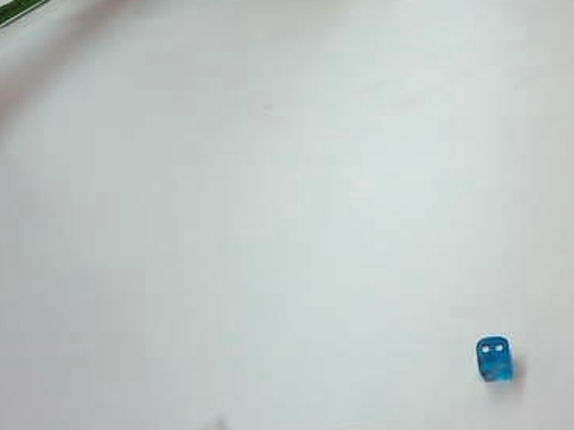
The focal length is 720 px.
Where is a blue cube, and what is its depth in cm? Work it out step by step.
Pixel: (495, 365)
Opposite edges: (492, 336), (496, 380)
Size in pixels = √((496 − 492)² + (380 − 336)²) = 44 px
True size ≈ 1.6 cm
Distance from the camera = focal length × true size / size in pixels = 720 × 1.6 / 44 = 26.2 cm
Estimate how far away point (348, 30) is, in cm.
50.1
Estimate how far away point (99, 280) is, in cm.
35.9
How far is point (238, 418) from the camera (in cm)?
27.6
